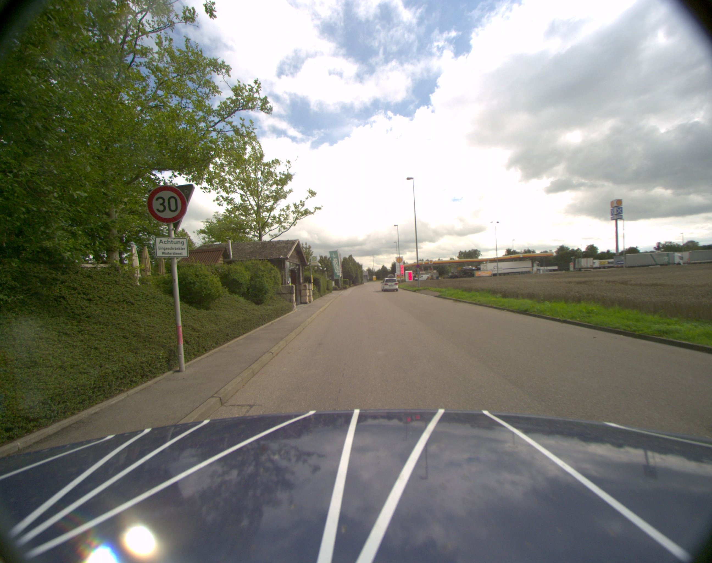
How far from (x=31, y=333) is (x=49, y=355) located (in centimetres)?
58

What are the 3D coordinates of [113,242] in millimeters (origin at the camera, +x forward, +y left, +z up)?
(4996, 4877, 824)

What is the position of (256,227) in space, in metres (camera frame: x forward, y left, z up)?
(20.88, 8.43, 4.76)

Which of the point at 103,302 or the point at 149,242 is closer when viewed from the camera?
the point at 103,302

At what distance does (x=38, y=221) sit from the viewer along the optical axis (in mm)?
2750

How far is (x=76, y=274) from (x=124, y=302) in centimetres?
84

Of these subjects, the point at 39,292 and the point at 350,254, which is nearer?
the point at 39,292

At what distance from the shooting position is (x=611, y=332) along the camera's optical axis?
20.5 ft

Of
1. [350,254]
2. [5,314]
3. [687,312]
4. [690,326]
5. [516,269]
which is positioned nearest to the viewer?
[5,314]

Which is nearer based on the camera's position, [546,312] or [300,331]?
[300,331]

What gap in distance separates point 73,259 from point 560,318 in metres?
11.6

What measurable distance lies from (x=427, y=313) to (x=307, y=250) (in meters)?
30.1

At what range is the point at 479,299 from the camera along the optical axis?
13.8 metres

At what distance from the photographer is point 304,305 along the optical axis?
15975 mm

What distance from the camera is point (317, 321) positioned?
1052 centimetres

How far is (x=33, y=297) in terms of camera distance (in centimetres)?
368

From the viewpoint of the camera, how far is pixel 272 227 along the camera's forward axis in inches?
957

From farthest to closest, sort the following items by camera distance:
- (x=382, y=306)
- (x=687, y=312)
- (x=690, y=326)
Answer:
(x=382, y=306), (x=687, y=312), (x=690, y=326)

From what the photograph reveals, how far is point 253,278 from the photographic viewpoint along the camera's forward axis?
29.0 ft

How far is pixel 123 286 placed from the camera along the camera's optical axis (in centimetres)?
503

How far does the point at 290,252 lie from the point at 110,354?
9521 mm

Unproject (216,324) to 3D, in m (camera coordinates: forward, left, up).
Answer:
(5.84, 3.29, -0.94)

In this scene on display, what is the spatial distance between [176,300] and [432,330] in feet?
22.7
